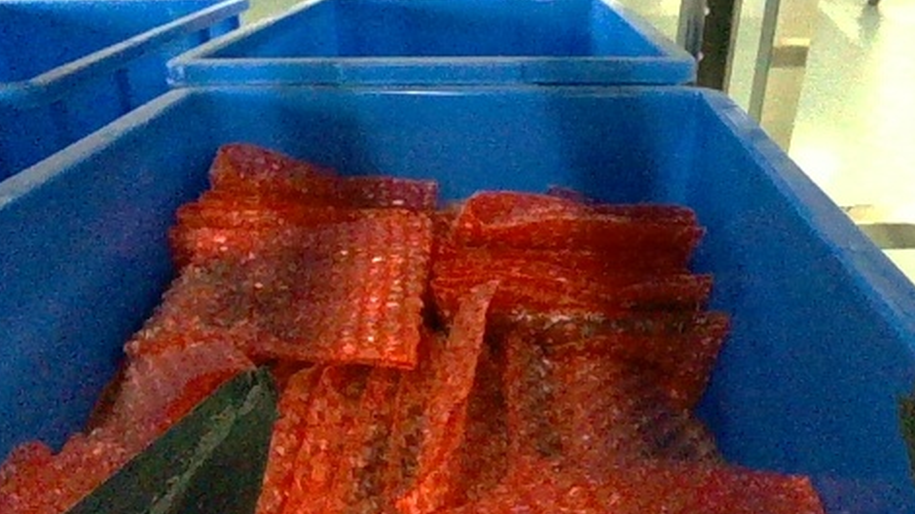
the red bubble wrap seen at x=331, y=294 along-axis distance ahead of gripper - 0.236 m
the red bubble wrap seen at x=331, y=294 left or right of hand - left
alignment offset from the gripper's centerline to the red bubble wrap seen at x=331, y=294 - 0.102 m to the left and 0.157 m down
